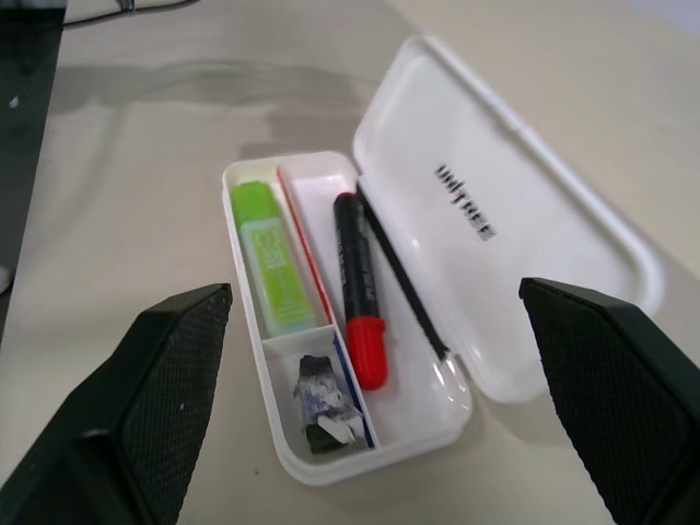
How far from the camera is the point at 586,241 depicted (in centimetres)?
15.6

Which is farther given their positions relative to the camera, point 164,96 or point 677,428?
point 164,96

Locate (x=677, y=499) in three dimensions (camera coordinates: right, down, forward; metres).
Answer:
(0.047, 0.033, 0.060)

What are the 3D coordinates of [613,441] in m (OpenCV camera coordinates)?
(0.043, 0.029, 0.068)

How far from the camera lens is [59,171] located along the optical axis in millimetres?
297

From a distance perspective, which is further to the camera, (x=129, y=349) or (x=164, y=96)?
(x=164, y=96)

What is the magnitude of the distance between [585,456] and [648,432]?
1.7 cm

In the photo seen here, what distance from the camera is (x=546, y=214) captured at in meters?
0.171

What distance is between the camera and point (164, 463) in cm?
6.5

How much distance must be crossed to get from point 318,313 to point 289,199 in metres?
0.082

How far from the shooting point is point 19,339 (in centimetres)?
21.2

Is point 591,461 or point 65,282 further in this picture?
point 65,282

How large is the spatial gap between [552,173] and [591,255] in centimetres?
3.6

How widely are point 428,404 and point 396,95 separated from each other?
179 millimetres

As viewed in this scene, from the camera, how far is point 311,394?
0.633ft

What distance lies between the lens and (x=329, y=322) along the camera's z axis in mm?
228

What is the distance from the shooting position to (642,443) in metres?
0.062

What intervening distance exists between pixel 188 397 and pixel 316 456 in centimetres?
12.6

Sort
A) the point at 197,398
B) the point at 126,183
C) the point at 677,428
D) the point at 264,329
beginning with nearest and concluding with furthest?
the point at 677,428 < the point at 197,398 < the point at 264,329 < the point at 126,183

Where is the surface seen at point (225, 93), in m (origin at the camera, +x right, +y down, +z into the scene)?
(-0.105, -0.151, 0.384)

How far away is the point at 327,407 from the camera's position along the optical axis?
0.623 ft

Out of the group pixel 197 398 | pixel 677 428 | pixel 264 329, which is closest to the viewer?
pixel 677 428

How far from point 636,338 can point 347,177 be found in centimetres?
25.9
